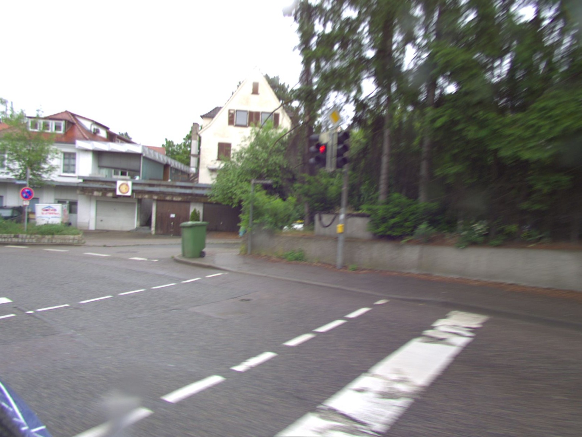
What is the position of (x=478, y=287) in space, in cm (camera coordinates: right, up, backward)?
(362, -128, -694)

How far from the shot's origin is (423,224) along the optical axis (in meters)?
8.35

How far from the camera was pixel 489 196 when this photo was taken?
24.0 ft

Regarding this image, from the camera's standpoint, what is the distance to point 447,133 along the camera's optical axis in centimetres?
710

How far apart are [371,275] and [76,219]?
27.3 meters

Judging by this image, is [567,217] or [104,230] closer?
[567,217]

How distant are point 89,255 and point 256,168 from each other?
11.6m

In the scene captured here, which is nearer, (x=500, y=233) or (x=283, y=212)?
(x=500, y=233)

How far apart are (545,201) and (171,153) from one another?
8012 centimetres

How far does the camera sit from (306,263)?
10.0 meters

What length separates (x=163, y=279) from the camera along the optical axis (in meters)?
9.01

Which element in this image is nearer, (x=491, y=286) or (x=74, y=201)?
(x=491, y=286)

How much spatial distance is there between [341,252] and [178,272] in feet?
14.5

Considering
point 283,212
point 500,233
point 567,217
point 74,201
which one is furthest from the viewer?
point 74,201

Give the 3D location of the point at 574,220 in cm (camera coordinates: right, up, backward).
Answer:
(508, -4, -642)

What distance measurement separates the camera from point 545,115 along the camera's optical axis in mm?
5719

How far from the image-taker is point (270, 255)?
10948 mm

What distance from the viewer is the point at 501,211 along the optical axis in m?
7.18

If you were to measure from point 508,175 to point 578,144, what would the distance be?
4.07ft

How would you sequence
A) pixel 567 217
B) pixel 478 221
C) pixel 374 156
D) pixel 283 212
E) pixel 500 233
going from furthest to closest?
pixel 283 212, pixel 374 156, pixel 478 221, pixel 500 233, pixel 567 217

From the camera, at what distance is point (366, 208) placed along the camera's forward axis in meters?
10.7

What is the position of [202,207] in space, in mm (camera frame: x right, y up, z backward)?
(-6805, 846, -28008)

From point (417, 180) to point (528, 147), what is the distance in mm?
3828
